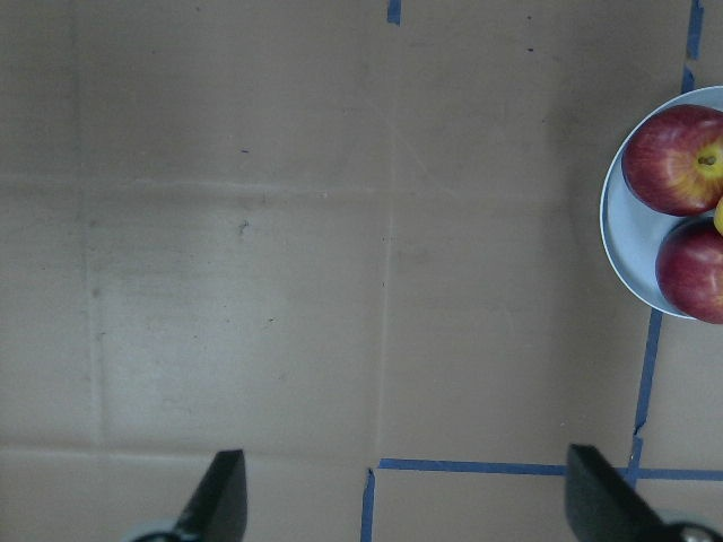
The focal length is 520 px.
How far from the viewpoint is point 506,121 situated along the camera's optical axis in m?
0.417

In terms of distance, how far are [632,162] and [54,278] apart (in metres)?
0.468

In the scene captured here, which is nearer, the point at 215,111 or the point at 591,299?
the point at 215,111

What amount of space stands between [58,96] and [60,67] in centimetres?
2.3

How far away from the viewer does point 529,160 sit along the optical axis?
1.387ft

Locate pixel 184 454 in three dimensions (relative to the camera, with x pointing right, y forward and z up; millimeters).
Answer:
(-164, 464, -167)

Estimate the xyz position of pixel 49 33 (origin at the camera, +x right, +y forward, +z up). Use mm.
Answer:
(-248, 403, 182)

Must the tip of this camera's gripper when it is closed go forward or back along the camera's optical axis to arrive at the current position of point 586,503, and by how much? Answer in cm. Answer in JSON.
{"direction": "back", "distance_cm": 2.8}

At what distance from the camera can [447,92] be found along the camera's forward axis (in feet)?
1.357

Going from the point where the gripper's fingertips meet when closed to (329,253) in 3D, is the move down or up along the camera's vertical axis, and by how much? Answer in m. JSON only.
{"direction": "up", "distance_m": 0.072}

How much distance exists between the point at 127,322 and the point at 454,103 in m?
0.327

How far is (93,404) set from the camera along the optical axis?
0.456 meters

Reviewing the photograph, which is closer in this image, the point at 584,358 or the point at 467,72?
the point at 467,72

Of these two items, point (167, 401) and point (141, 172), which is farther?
point (167, 401)

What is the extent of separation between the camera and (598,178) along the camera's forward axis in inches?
16.73

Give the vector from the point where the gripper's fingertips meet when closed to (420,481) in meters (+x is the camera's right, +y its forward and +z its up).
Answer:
(0.036, 0.310, -0.133)

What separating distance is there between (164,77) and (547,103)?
0.995 feet

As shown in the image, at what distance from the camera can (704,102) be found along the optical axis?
1.315 feet

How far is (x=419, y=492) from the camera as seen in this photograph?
47.2cm

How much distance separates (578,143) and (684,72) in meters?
0.098

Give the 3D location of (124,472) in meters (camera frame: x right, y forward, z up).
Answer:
(-0.219, 0.468, -0.184)

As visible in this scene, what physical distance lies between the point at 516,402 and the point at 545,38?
301 millimetres

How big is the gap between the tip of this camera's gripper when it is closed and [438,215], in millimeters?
293

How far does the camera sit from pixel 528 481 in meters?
0.470

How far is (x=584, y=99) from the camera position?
16.33 inches
